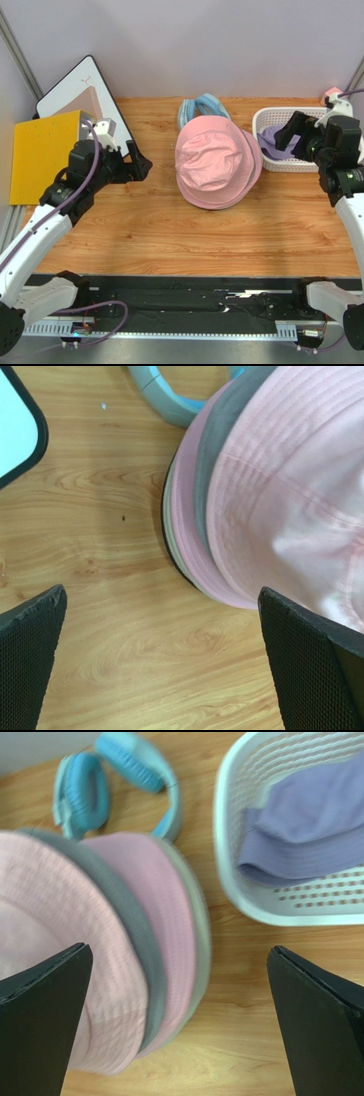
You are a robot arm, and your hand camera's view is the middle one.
the pink hat at (329, 494) distance from lens ... 20.0 cm
the spot at (77, 389) camera range ... 38.8 cm
the spot at (133, 695) depth ... 35.0 cm
distance camera to the spot at (43, 648) ... 11.7 cm
farther object (the spot at (356, 661) | the spot at (78, 636)) ... the spot at (78, 636)
farther from camera (the spot at (344, 629) vs the spot at (330, 476)) ... the spot at (330, 476)
